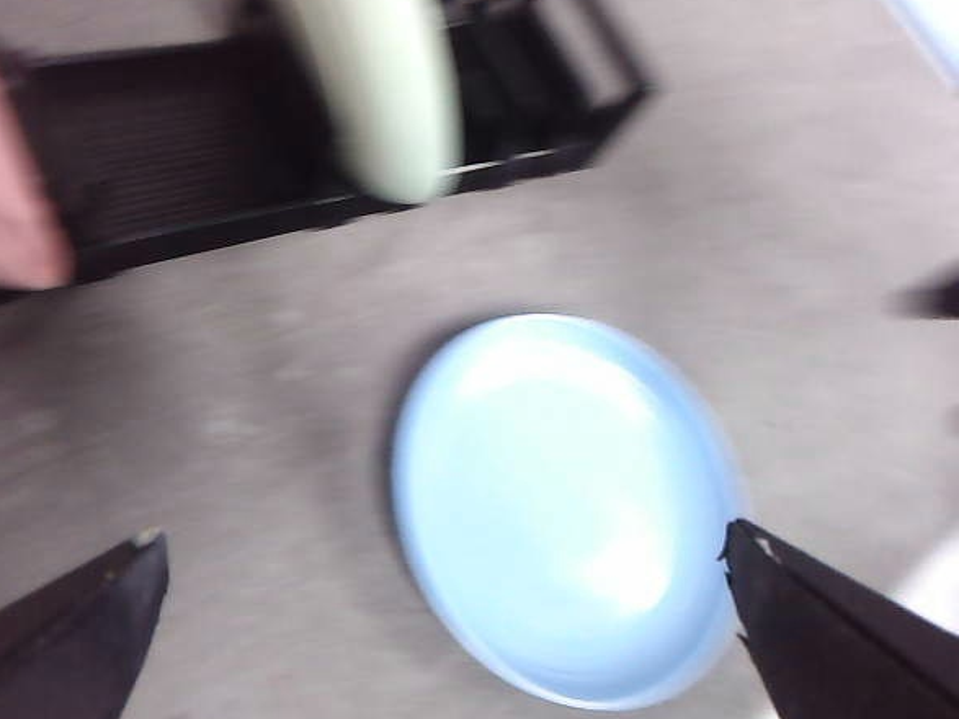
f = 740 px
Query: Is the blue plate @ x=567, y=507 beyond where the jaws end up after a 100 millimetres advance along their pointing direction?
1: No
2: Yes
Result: 2
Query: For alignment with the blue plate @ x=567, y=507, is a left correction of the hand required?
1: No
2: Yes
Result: 1
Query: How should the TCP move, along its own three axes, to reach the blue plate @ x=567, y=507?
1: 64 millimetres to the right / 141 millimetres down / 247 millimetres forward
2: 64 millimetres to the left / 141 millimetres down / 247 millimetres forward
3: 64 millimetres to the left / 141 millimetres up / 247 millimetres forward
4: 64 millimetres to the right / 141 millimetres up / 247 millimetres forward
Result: 1
